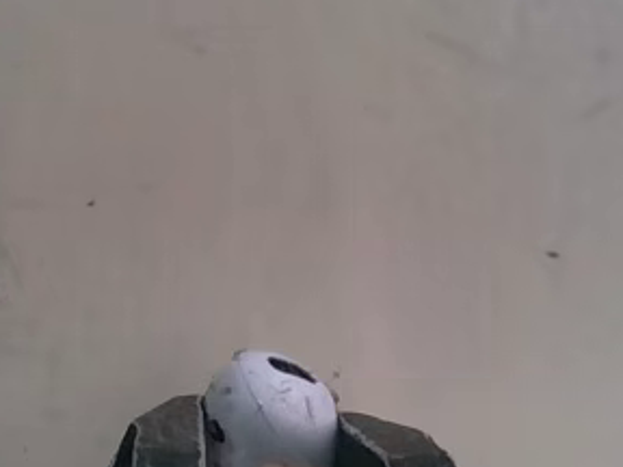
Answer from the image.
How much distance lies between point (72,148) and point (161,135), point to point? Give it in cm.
1.2 centimeters

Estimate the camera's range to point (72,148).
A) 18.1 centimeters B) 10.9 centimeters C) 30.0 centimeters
B) 10.9 centimeters

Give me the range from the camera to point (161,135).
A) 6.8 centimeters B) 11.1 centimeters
B) 11.1 centimeters

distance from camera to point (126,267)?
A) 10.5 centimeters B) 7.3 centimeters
A) 10.5 centimeters

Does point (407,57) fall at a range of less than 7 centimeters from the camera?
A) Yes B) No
B) No

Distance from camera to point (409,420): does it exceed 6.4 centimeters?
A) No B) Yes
B) Yes

